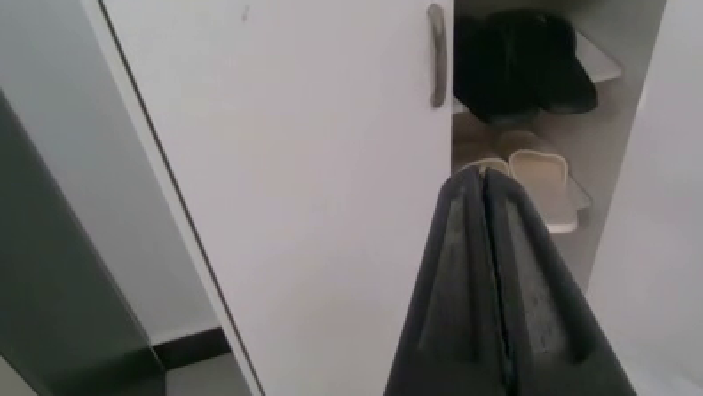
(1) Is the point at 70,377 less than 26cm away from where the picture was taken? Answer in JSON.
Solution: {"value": false}
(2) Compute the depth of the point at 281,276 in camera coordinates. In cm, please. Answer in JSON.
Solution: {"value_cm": 57.7}
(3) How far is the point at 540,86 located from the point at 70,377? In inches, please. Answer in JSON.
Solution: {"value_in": 22.9}
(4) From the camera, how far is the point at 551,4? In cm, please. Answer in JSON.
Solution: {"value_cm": 70.3}
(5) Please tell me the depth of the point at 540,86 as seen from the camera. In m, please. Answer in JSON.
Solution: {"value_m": 0.587}
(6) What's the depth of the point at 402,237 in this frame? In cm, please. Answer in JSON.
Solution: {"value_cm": 58.3}
